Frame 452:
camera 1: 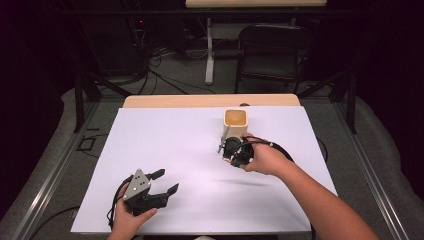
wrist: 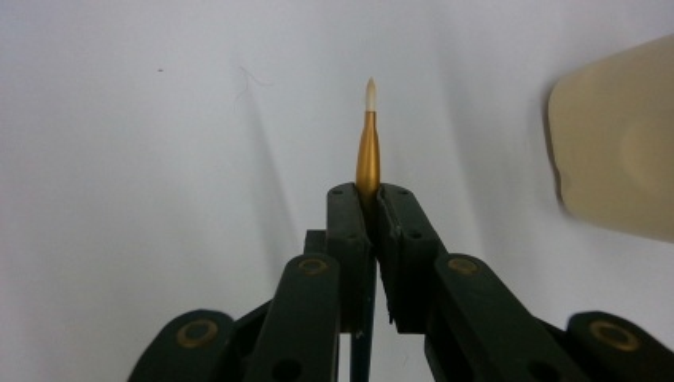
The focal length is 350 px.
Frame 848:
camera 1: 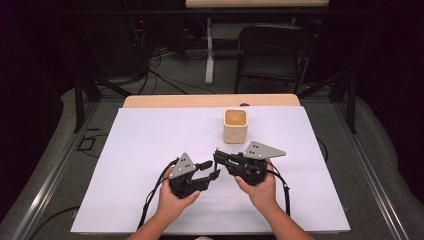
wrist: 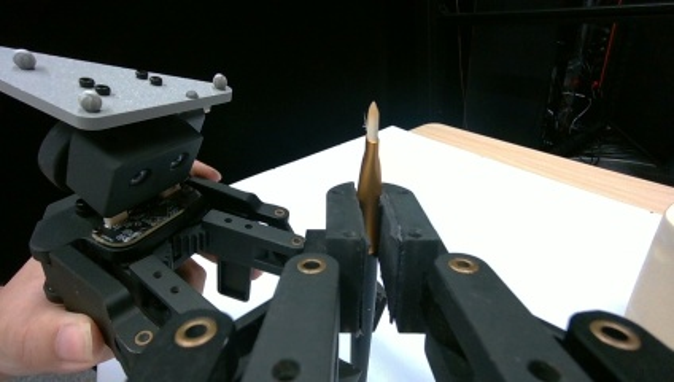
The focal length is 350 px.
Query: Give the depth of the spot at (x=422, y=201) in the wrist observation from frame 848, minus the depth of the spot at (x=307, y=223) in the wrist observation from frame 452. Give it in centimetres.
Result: 24.8 centimetres.
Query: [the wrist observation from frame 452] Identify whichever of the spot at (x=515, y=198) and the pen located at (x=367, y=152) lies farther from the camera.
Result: The spot at (x=515, y=198).
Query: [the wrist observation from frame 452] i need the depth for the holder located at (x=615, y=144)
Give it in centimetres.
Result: 14.0 centimetres.
